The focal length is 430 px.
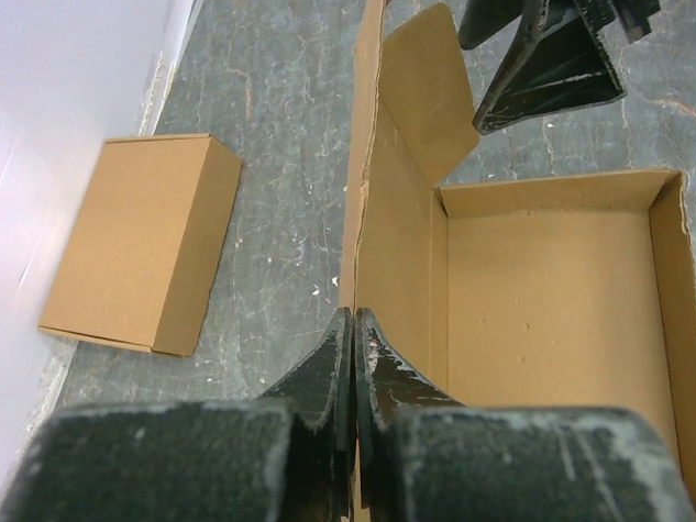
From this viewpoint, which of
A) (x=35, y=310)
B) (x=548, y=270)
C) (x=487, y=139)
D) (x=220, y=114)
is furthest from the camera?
(x=220, y=114)

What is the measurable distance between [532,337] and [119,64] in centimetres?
64.5

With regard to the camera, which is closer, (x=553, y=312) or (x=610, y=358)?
(x=610, y=358)

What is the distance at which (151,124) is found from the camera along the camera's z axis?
0.651 m

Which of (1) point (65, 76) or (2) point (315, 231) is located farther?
(1) point (65, 76)

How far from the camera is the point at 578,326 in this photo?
0.363m

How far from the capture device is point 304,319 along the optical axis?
46.9 cm

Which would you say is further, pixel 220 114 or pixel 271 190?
pixel 220 114

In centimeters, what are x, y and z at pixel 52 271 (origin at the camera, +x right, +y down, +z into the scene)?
(-37.0, 1.4, 53.9)

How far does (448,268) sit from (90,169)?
486mm

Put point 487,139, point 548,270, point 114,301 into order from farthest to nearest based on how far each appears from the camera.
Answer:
point 114,301 → point 487,139 → point 548,270

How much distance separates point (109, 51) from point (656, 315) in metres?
0.721

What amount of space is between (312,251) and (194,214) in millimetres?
143

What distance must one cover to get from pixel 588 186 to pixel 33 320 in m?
0.628

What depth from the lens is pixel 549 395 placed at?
35.6 cm

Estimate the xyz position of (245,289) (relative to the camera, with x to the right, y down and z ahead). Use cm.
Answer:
(-12.0, 3.4, 50.6)

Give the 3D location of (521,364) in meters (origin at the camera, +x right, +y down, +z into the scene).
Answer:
(0.152, 0.090, 0.371)

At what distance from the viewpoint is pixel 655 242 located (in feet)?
1.167

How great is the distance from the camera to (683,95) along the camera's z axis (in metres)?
0.399

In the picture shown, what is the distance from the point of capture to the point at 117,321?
477 mm

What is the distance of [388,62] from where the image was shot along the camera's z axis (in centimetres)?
23.4

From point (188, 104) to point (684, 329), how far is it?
654 millimetres

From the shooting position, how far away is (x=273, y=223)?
521mm
